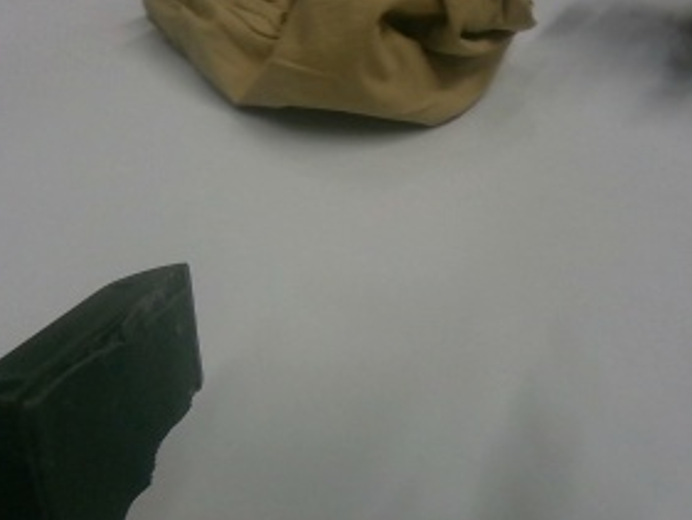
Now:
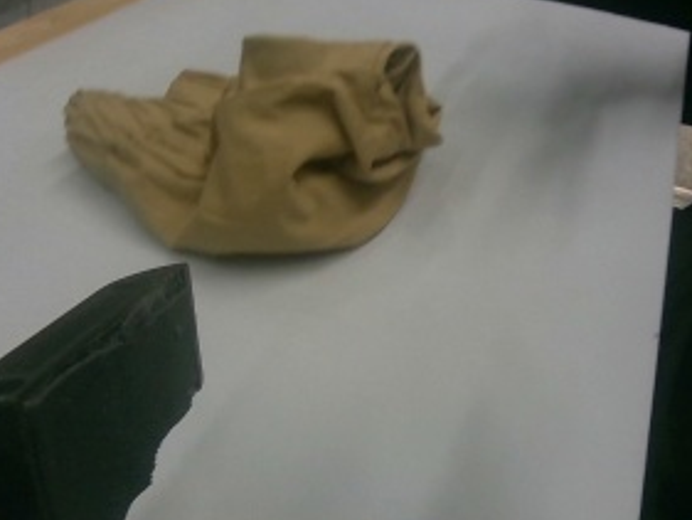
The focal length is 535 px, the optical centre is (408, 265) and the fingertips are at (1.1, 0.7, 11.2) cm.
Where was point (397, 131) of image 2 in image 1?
[491, 1]
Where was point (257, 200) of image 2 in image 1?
[339, 43]
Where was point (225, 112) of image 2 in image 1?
out of view
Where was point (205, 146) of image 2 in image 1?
[282, 8]
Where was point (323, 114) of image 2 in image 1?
out of view
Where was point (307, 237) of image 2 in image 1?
[385, 99]
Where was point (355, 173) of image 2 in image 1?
[441, 42]
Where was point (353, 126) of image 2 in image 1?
out of view
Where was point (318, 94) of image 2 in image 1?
out of view
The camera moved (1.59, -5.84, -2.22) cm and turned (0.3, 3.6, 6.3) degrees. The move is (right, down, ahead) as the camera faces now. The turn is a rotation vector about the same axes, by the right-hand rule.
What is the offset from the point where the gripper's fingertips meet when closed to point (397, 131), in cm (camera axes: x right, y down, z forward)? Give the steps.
Match in image 1: (491, 1)
Lens distortion: small
With the camera's turn undone = (491, 1) rotated by (-0.3, -3.6, -6.3) degrees = (428, 0)
Shift in y = 0 − 131 = -131 px
Pixels from centre = 0 − 265 = -265 px
Depth = (focal length × move down − pixels from centre × move ahead) / shift = (535 × (-5.84) − (-265) × (-2.22)) / (-131) = (-3124.4 − 588.3) / (-131) = -3712.7 / (-131) = 28.3 cm
Right of the camera = (x − centre x) × depth / focal length = (397 − 408) × 28.3 / 535 = -0.6 cm
Down from the camera = (y − centre y) × depth / focal length = (131 − 265) × 28.3 / 535 = -7.1 cm
Offset = (right, down, depth) − fingertips = (-0.6, -7.1, 28.3) − (1.1, 0.7, 11.2) = (-1.7, -7.8, 17.1) cm
Between the fingers? no
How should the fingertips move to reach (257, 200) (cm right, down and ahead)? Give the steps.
Match in image 1: (339, 43)
Lens distortion: small
With the camera's turn undone = (339, 43) rotated by (-0.3, -3.6, -6.3) degrees = (281, 55)
Shift in y = 55 − 200 = -145 px
Pixels from centre = 55 − 265 = -210 px
Depth = (focal length × move down − pixels from centre × move ahead) / shift = (535 × (-5.84) − (-210) × (-2.22)) / (-145) = (-3124.4 − 466.2) / (-145) = -3590.6 / (-145) = 24.8 cm
Right of the camera = (x − centre x) × depth / focal length = (257 − 408) × 24.8 / 535 = -7.0 cm
Down from the camera = (y − centre y) × depth / focal length = (200 − 265) × 24.8 / 535 = -3.0 cm
Offset = (right, down, depth) − fingertips = (-7.0, -3.0, 24.8) − (1.1, 0.7, 11.2) = (-8.1, -3.7, 13.6) cm
Between the fingers? no
